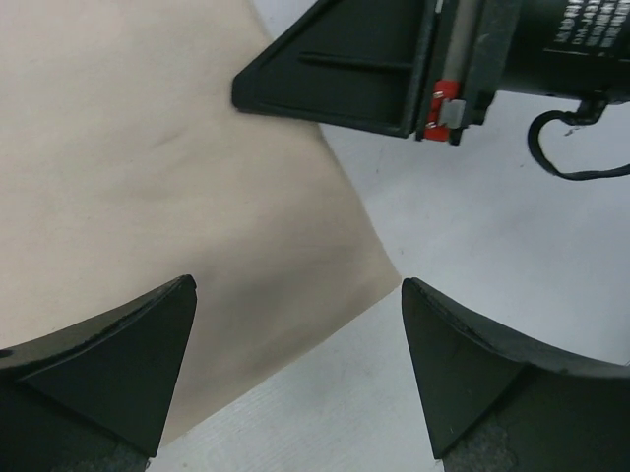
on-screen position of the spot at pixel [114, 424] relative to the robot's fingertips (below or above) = below
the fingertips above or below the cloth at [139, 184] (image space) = below
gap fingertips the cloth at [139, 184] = 16 cm
